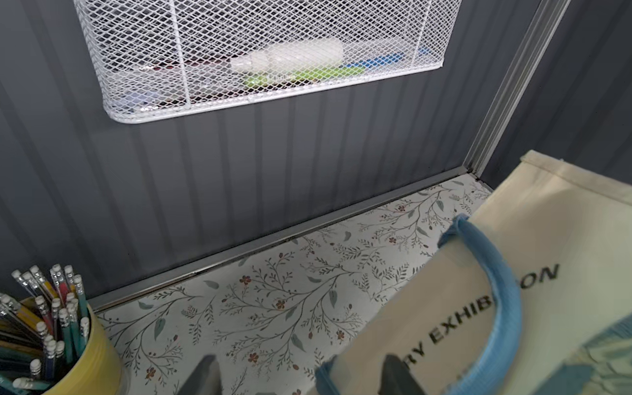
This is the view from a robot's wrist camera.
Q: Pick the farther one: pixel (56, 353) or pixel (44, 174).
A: pixel (44, 174)
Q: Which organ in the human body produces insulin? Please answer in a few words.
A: The pancreas
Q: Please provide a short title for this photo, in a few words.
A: Tote bag on a floral surface
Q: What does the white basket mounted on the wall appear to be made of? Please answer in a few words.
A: Metal wire mesh
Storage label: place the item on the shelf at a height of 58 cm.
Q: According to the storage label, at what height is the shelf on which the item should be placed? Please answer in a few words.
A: 58 cm
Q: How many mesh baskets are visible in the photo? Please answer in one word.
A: One
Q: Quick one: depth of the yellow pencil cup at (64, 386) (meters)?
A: 0.313
